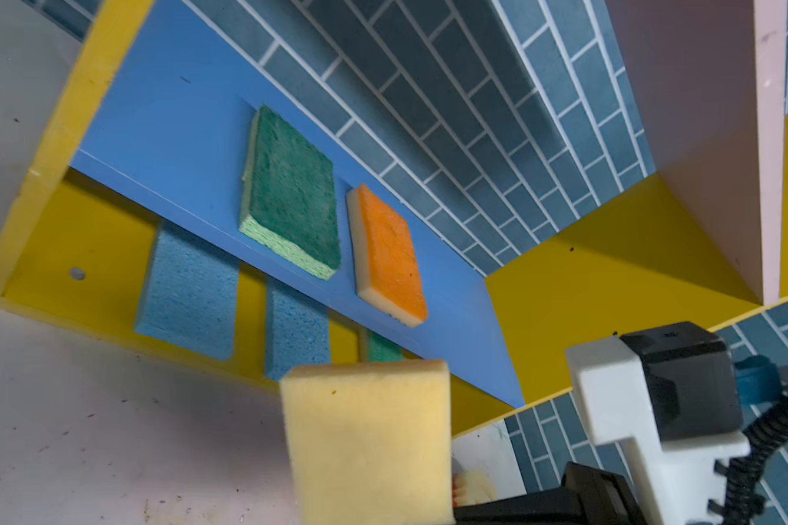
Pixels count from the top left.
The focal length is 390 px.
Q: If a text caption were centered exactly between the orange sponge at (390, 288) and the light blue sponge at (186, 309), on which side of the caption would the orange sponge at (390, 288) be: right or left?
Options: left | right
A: right
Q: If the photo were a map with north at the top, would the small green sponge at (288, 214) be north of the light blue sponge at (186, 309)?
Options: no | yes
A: yes
